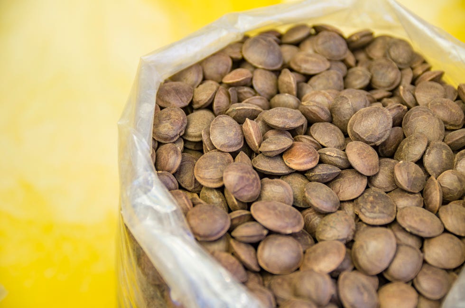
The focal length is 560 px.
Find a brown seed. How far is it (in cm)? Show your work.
Location: (277, 217)
Edge pixels: (250, 207), (303, 225)
Span in pixels = √((303 - 250)² + (225 - 207)²) = 56 px
Physical span ≈ 1.9 cm
Depth = focal length · physical span / span in pixels = 560 · 1.9 / 56 = 19.0 cm
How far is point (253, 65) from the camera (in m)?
0.255
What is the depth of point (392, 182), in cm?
21.7
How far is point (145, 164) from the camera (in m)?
0.199
